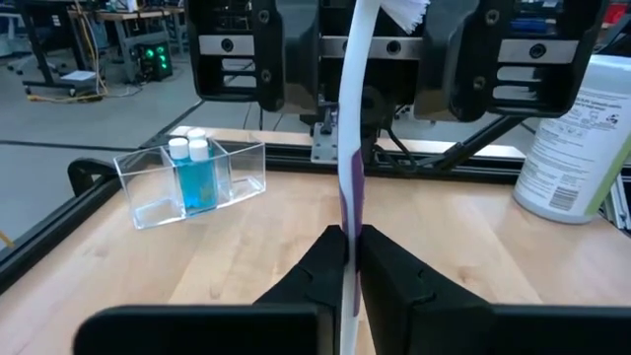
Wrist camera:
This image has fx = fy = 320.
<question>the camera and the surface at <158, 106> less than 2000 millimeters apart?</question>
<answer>No</answer>
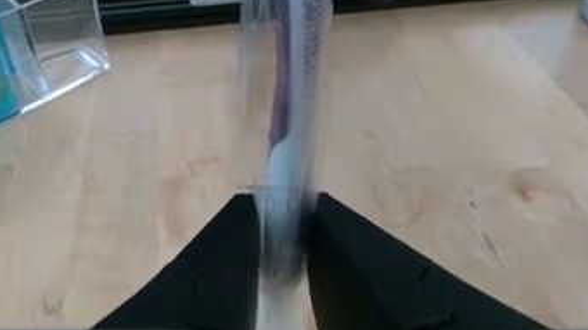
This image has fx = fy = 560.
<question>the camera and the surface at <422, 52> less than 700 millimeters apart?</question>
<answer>Yes</answer>
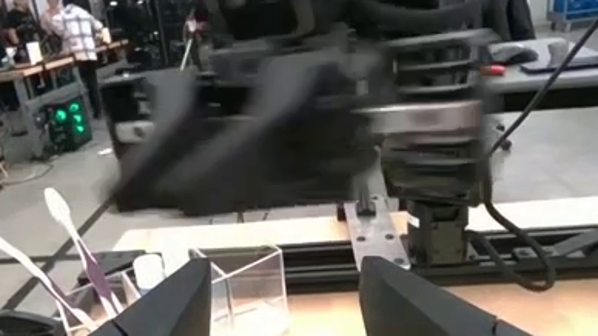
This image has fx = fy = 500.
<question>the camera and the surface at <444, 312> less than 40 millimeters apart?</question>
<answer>No</answer>
